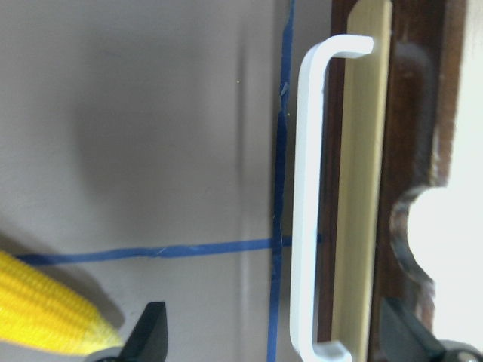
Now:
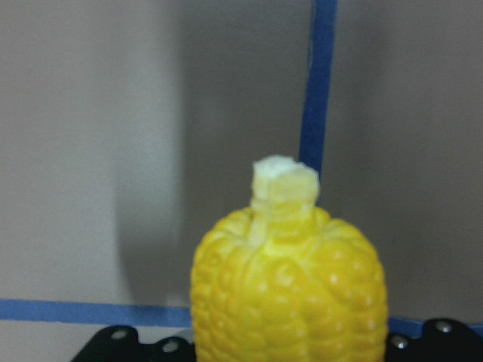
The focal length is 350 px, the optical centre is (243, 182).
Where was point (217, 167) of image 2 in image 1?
out of view
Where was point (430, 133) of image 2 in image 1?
[47, 139]
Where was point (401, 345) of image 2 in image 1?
on the gripper
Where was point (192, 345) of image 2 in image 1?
on the gripper
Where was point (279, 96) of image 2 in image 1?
out of view
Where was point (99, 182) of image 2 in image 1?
out of view
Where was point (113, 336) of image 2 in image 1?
on the gripper
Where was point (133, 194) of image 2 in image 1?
out of view
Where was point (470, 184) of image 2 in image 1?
[79, 169]
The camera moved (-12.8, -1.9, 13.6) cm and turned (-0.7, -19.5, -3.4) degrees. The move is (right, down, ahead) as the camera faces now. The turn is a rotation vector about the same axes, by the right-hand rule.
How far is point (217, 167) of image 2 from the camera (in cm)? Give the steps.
Match in image 1: out of view, so can't triangulate
Depth by eye ≈ 15.1 cm
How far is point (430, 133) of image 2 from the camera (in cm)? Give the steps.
Match in image 1: (47, 139)
Lens distortion: small
Corrected for the turn = (47, 139) rotated by (0.7, 19.5, 3.4) degrees = (185, 133)
Disparity in x = 185 - 430 = -245 px
Pixels from centre = 185 - 243 = -58 px
Depth = (focal length × move right - pixels from centre × move ahead) / disparity = (350 × (-12.8) - (-58) × 13.6) / (-245) = (-4480 - (-788.8)) / (-245) = -3691.2 / (-245) = 15.1 cm
